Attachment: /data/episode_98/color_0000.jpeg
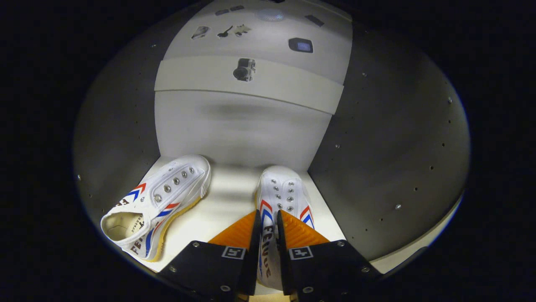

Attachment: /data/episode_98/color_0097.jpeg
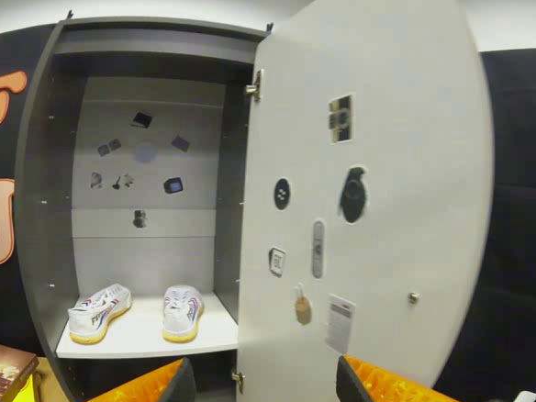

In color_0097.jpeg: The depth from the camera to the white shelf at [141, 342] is 18.2 inches.
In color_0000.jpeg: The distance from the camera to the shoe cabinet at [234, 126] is 8.8 inches.
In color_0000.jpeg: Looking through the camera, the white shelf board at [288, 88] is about 7.7 inches away.
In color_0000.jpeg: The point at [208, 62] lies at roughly 5.8 inches from the camera.
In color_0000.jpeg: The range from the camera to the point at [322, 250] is 2.5 inches.
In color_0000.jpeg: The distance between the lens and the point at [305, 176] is 11.6 inches.
